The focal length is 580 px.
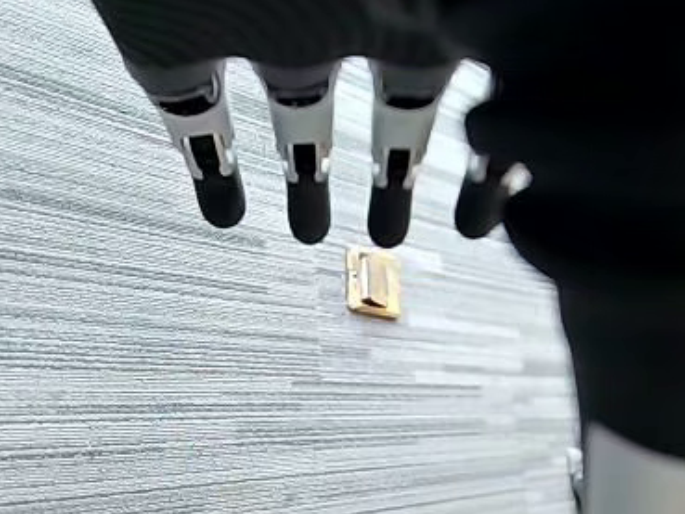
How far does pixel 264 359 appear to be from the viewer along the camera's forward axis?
0.74 meters

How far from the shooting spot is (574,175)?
0.176ft

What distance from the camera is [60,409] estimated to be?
0.60 meters

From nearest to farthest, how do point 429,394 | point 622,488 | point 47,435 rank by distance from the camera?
1. point 622,488
2. point 47,435
3. point 429,394

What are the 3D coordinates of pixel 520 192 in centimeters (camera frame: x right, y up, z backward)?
(1.9, 0.7, -6.3)

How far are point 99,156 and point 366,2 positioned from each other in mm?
672

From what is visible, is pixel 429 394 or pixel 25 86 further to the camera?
pixel 429 394

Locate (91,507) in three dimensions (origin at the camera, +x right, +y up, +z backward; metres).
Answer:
(-0.253, -0.255, -0.592)

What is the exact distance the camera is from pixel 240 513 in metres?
0.67

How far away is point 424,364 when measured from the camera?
890 mm

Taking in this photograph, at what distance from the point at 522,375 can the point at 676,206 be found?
1042 millimetres

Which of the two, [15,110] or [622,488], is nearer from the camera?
[622,488]

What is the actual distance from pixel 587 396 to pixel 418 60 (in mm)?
62

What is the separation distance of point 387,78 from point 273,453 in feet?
2.19

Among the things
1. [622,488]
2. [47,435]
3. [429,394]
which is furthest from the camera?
[429,394]

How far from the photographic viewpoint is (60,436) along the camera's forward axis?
23.42 inches

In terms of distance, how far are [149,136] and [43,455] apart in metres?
0.37

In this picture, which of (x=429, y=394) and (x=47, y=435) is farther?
(x=429, y=394)

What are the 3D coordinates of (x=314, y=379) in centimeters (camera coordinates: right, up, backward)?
(-3.7, -16.6, -77.4)

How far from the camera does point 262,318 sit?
0.75 metres

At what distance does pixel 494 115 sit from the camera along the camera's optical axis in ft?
0.20

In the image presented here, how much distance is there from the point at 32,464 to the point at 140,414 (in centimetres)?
10.7

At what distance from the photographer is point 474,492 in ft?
2.90
